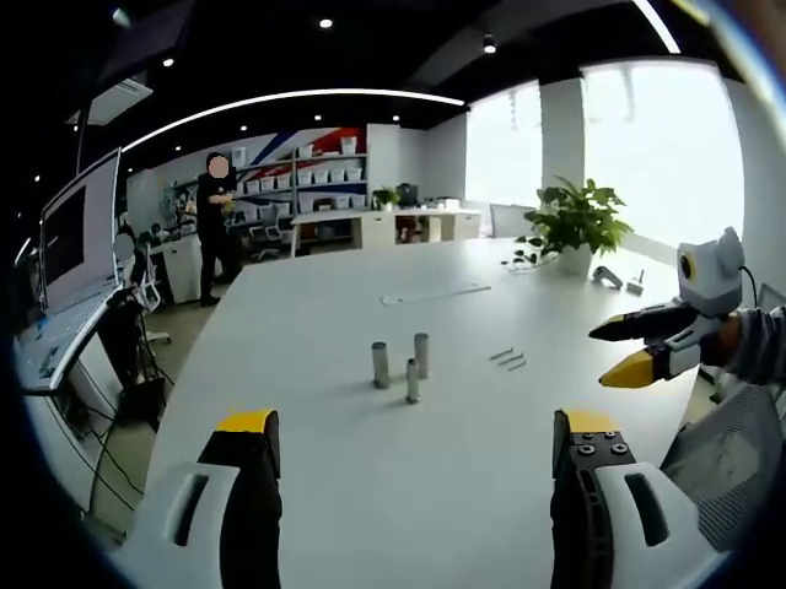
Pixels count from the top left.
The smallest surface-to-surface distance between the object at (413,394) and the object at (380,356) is 3 cm.
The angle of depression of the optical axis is 22°.
